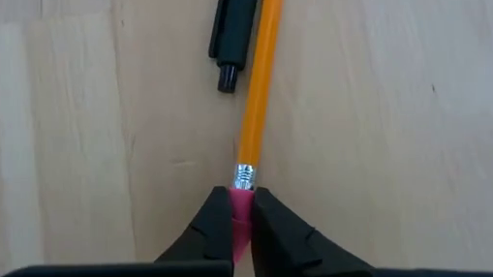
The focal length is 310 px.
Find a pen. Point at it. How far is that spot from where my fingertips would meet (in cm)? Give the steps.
Where the fingertips would meet: at (245, 205), depth ≈ 11.0 cm
Pen: at (231, 27), depth ≈ 9.8 cm
Ahead = object depth − fingertip depth = 9.8 − 11.0 = -1.2 cm
Right of the fingertips ≈ -0.5 cm
Down from the fingertips ≈ -5.8 cm
Total distance = √(ahead² + right² + down²) = √((-1.2)² + (-0.5)² + (-5.8)²) = 5.9 cm
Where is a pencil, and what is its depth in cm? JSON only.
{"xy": [259, 80], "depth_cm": 9.5}
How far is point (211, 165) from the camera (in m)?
0.098
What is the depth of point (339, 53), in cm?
10.0
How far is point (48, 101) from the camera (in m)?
0.097
